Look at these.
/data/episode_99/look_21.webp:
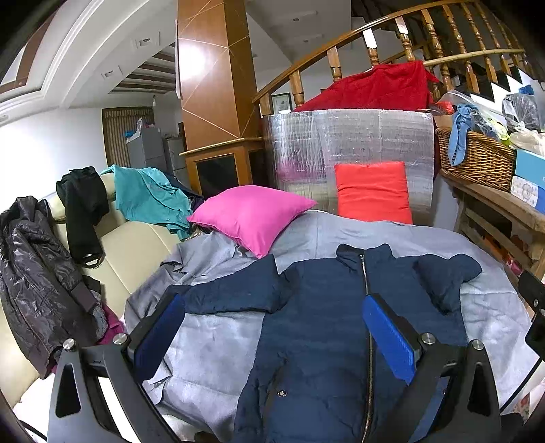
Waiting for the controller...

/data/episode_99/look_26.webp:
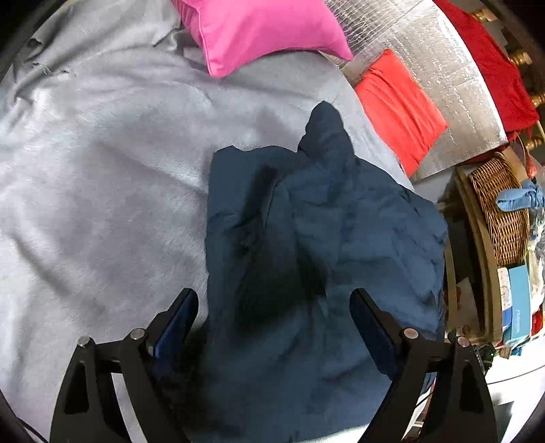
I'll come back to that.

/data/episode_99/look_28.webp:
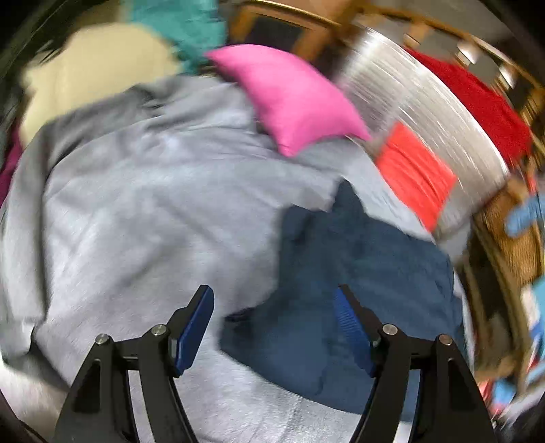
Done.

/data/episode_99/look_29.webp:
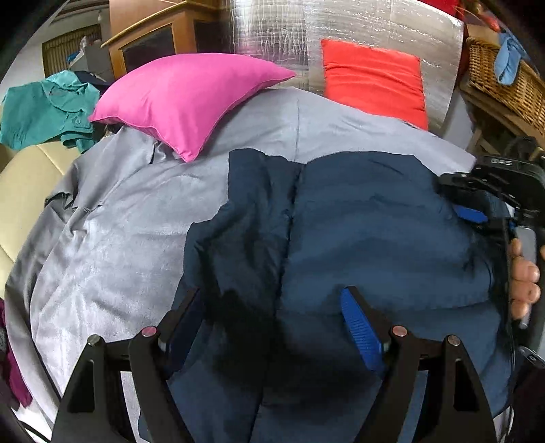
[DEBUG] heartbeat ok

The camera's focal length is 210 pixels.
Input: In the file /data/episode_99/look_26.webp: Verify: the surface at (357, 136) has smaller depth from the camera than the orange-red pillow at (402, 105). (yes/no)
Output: yes
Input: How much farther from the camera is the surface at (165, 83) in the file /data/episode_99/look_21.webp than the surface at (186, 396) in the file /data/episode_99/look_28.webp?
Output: 303.5cm
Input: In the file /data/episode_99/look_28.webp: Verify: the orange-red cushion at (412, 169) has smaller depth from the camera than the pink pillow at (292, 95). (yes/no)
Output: no
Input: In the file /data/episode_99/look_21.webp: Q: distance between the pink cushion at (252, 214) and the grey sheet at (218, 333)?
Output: 41.8cm
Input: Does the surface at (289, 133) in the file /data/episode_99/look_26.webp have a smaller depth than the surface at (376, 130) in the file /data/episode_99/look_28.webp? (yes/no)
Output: yes
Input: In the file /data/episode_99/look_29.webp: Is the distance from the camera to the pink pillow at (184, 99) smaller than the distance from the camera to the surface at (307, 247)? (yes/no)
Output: no
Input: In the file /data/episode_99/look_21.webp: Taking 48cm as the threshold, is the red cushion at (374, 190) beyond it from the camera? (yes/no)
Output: yes
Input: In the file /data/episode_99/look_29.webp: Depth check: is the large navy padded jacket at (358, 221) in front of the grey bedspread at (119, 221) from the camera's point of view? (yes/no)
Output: yes
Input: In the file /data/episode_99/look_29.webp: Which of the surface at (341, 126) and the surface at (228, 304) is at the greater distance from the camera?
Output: the surface at (341, 126)
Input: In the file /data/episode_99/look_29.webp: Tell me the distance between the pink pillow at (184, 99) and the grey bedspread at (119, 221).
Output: 22.6cm
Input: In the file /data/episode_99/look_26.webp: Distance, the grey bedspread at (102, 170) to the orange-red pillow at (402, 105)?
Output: 77.6cm
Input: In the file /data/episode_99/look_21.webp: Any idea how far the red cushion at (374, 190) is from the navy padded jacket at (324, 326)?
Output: 80.3cm
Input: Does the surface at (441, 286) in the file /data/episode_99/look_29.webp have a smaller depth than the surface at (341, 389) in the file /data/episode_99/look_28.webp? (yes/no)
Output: yes
